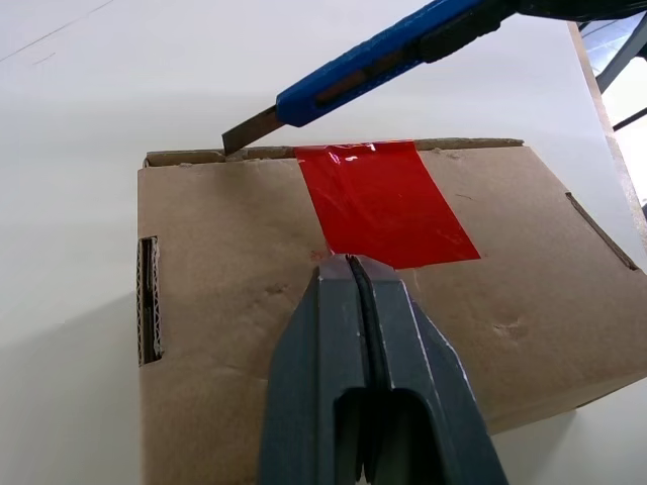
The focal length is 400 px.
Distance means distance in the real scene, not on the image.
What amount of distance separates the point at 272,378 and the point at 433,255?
67mm

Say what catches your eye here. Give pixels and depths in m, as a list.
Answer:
- blue cutter [385, 57]: 0.111 m
- red tape [383, 203]: 0.127 m

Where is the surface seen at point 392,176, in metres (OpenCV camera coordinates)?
(0.024, -0.023, 0.137)

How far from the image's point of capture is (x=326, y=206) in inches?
4.85

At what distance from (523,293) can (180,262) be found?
9.5 cm

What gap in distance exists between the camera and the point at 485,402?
0.293 feet

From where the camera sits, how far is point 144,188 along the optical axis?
0.118 meters

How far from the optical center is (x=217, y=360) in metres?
0.086

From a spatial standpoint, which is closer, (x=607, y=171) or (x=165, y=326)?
(x=165, y=326)

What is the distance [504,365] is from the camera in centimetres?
9.6

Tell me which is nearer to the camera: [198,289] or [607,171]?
[198,289]

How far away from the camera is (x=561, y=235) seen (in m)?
0.130

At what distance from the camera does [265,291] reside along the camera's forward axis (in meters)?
0.101

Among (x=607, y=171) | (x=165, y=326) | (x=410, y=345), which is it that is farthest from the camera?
(x=607, y=171)

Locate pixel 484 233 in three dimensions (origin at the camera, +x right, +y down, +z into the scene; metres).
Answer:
(0.051, -0.003, 0.125)

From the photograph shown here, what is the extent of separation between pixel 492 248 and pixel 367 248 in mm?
40

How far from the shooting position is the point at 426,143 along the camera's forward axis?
153mm

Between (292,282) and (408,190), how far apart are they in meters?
0.055
